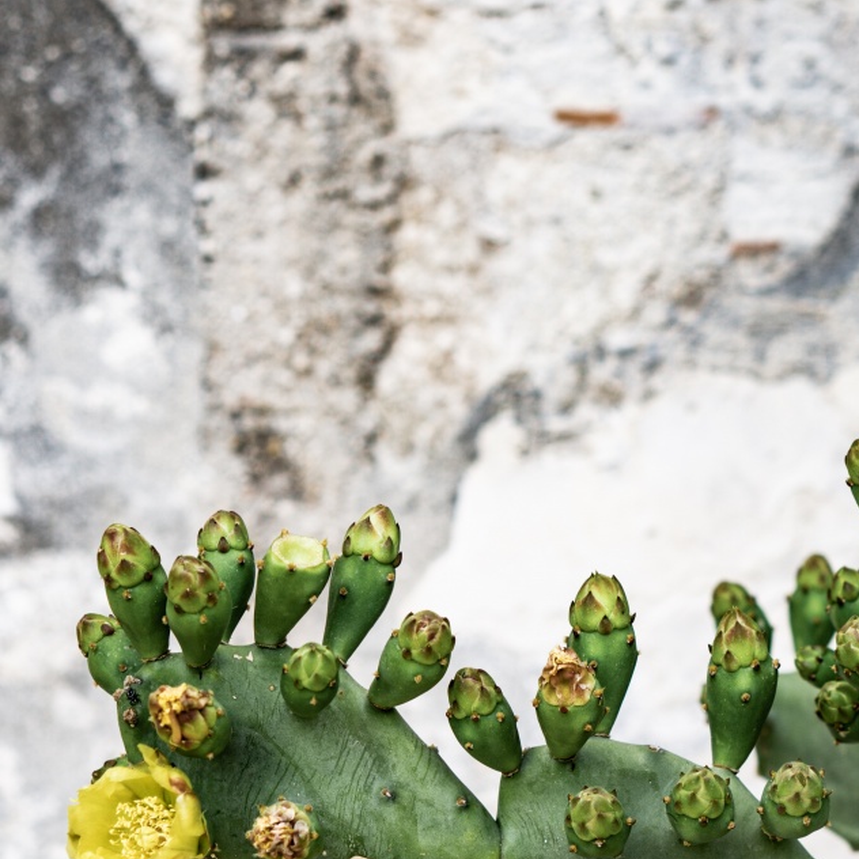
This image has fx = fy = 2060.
Query: Width across the green flower bud at (362, 579), please. [centimeters]
Result: 2.4 centimetres
Query: Give me the width of the cactus fruit at (604, 640), please. [centimeters]
Result: 2.6 centimetres
Query: How wide should I open the fingers to get around the cactus flower bud at (738, 689), in centimeters?
Result: 2.8 centimetres
Query: Estimate depth: the yellow cactus flower. [centimeters]
Result: 78.5 centimetres
